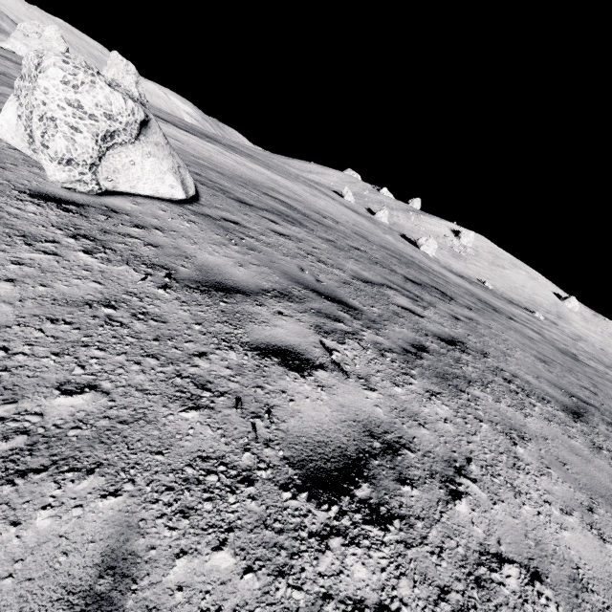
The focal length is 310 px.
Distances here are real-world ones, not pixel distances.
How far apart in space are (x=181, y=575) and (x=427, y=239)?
140 ft

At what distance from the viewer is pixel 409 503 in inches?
70.7

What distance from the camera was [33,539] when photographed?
1055 mm

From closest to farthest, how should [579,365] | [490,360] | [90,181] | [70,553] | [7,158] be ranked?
[70,553], [90,181], [7,158], [490,360], [579,365]

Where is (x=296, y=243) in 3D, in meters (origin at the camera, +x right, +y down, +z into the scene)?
(-0.20, -1.39, 6.80)

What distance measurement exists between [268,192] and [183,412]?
12.1 meters

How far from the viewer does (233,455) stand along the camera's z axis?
1.62 m

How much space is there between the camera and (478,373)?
434 centimetres

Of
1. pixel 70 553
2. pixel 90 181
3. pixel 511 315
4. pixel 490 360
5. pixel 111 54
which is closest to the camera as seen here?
pixel 70 553

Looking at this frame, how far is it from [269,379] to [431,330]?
13.1 feet

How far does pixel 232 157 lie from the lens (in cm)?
2022

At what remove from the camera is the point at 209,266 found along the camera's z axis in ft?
11.8

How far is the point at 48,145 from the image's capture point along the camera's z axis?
323 centimetres

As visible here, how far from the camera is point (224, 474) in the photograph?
151 centimetres

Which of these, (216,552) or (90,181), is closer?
(216,552)

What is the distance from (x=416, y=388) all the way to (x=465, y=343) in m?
3.22

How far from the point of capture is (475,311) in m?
11.2

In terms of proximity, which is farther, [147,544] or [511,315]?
[511,315]

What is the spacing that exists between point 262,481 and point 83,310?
5.53 ft

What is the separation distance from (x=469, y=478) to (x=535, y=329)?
884 inches

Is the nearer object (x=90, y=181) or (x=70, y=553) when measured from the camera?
(x=70, y=553)

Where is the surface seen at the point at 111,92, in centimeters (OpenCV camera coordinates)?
(-209, -229, 328)

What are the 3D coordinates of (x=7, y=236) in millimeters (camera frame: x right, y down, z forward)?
(-2468, -573, 2527)
